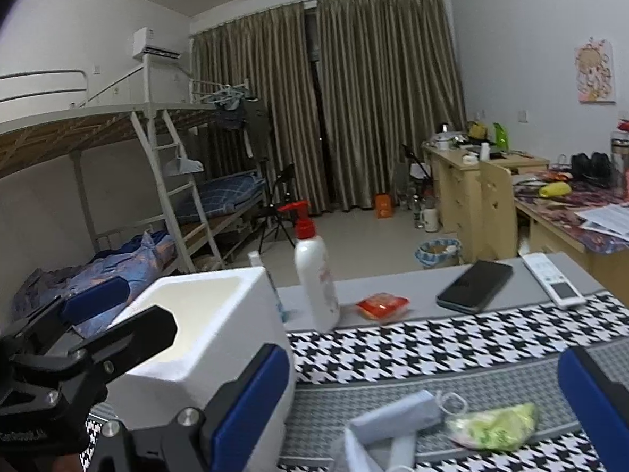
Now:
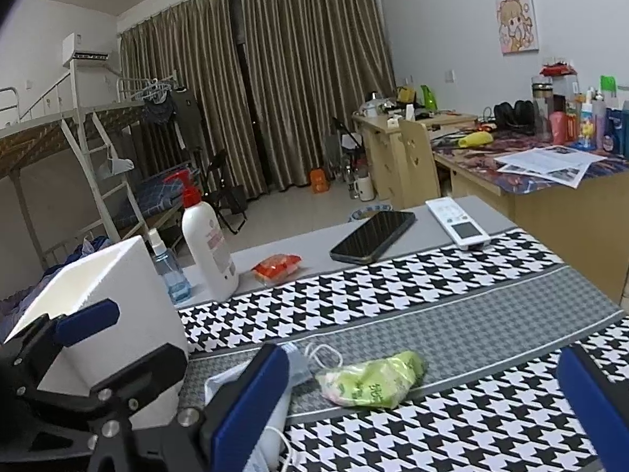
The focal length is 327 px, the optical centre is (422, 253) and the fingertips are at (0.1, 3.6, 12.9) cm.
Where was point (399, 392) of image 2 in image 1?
[522, 438]
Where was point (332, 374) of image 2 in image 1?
[462, 420]
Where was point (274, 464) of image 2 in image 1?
out of view
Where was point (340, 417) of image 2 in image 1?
[464, 457]
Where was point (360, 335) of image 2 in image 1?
[477, 384]
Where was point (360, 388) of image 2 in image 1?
[487, 433]
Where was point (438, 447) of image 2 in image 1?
out of view
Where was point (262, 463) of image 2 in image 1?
out of view
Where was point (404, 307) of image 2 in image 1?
[514, 360]
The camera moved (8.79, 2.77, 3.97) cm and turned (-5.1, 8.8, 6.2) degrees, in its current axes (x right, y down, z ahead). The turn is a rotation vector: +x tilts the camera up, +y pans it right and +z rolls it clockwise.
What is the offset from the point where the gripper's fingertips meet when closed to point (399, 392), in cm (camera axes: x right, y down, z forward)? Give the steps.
Match in image 1: (522, 438)
Lens distortion: too large to triangulate
Depth ≈ 24.8 cm
Right of the camera ≈ -1.8 cm
Down from the camera ≈ 11.3 cm
From the fingertips = (right, down, depth) − fingertips = (-1.8, 11.3, 24.8) − (0.1, 3.6, 12.9) = (-1.9, 7.7, 11.9) cm
If I closed now, would that point be between the fingertips? no
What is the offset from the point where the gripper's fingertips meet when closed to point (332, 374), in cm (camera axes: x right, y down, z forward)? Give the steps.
Match in image 1: (462, 420)
Lens distortion: too large to triangulate
Depth ≈ 26.0 cm
Right of the camera ≈ -7.7 cm
Down from the camera ≈ 10.4 cm
From the fingertips = (right, down, depth) − fingertips = (-7.7, 10.4, 26.0) − (0.1, 3.6, 12.9) = (-7.8, 6.8, 13.1) cm
If I closed now, would that point be between the fingertips? no
